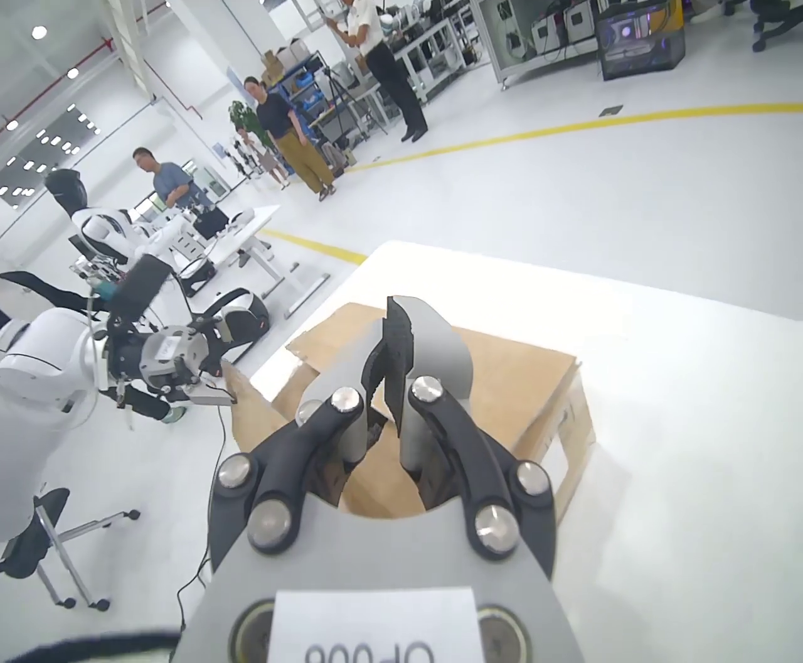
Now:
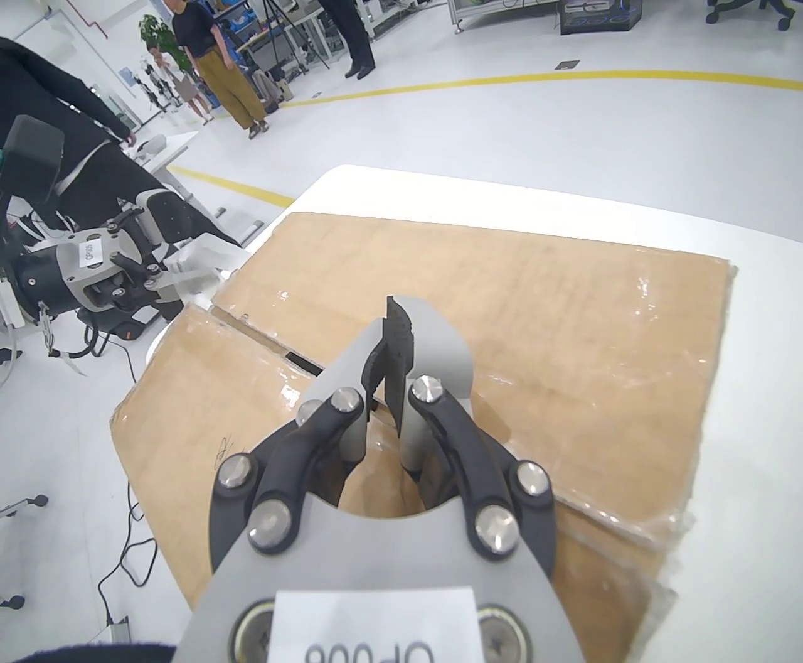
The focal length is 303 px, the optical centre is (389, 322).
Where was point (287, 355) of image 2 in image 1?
hidden
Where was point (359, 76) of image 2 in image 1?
[413, 139]
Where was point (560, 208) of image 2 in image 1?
[560, 285]
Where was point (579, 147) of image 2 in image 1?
[624, 192]
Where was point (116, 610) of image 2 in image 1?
[190, 617]
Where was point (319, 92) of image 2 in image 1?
[379, 156]
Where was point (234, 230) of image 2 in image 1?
[305, 283]
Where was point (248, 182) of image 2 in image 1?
[318, 238]
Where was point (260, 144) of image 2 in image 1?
[329, 206]
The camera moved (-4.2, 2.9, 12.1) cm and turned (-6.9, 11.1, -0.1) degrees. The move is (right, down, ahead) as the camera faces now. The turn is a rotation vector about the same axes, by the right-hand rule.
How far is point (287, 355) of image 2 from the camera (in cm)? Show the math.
Same point in image 1: hidden, so can't triangulate
Depth by eye ≈ 18.9 cm
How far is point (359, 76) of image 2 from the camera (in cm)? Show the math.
Same point in image 1: (413, 139)
Lens distortion: too large to triangulate
Depth by eye ≈ 300.3 cm
